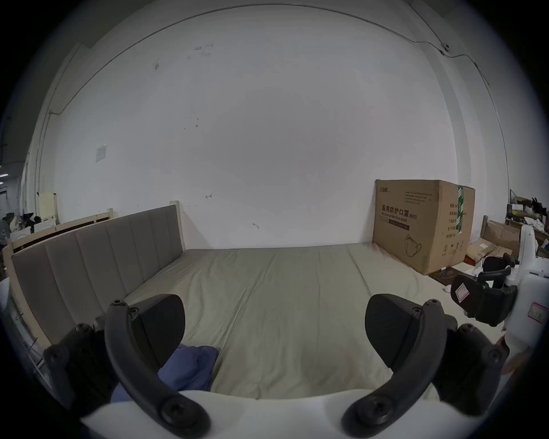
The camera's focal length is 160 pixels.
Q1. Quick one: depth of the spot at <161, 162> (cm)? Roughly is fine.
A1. I'd say 104 cm.

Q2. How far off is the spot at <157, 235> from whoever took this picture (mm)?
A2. 809 mm.

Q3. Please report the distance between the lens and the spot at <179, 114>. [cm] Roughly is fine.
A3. 96 cm, roughly.

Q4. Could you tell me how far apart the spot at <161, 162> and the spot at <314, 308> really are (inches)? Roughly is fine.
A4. approx 55 in

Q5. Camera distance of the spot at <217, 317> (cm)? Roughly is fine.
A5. Somewhere near 48 cm.

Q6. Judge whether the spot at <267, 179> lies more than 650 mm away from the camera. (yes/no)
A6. yes

